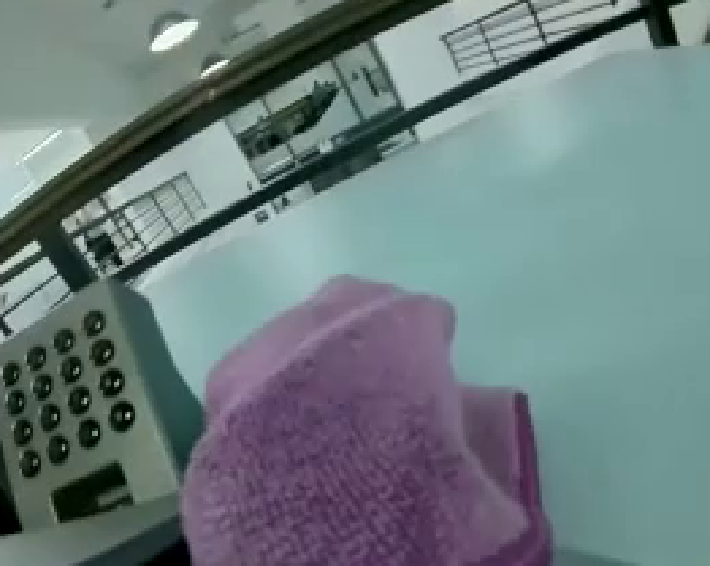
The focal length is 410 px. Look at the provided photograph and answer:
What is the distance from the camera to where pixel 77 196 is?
63.1 cm

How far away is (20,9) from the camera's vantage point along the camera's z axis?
2.384 m

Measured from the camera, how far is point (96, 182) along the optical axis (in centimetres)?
62.9

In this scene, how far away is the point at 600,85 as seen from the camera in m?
0.519

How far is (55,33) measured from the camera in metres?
2.979

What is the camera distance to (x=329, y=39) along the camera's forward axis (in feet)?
2.025

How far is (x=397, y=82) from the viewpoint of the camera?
691.2cm

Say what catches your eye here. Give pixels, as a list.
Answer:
- cloth (359,486)
